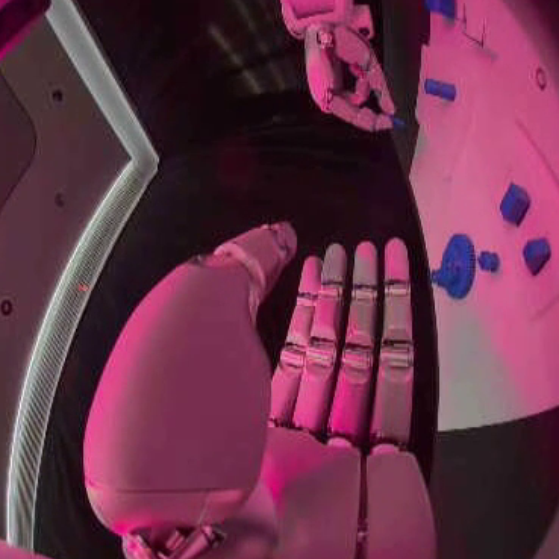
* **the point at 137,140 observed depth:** 1186mm
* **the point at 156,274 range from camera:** 867mm
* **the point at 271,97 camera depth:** 1022mm
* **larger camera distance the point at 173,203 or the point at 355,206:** the point at 173,203
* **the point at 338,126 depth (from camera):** 960mm
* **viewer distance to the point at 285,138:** 1019mm
